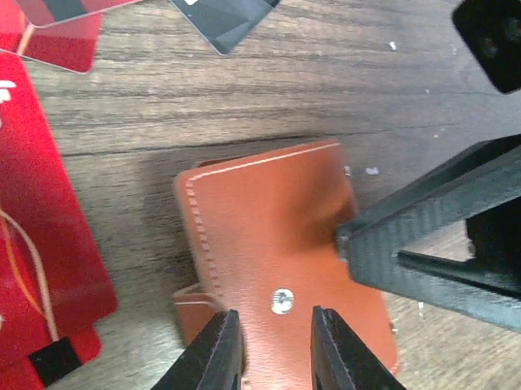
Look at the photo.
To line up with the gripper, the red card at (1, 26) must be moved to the right in this image.
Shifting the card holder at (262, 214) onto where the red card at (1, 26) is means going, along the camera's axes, 0.08 meters left, 0.06 meters up and 0.02 meters back.
